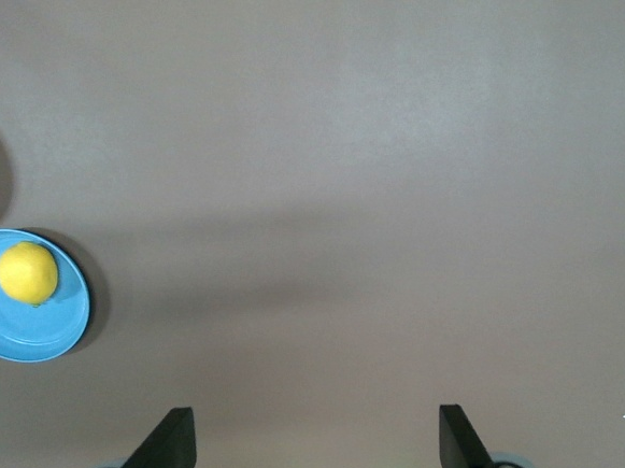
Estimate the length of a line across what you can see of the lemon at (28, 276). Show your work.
Real size: about 8.2 cm
Endpoints: (28, 242), (28, 302)
Size in pixels = 302 - 242 = 60 px
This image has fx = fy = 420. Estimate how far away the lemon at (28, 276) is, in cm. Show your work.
Depth = focal length * real size / size in pixels = 420 * 8.2 / 60 = 57.4 cm
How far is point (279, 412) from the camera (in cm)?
65.9
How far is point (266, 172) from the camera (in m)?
0.57
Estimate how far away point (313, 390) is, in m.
0.65
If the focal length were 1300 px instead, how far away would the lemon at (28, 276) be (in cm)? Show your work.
Depth = focal length * real size / size in pixels = 1300 * 8.2 / 60 = 177.7 cm
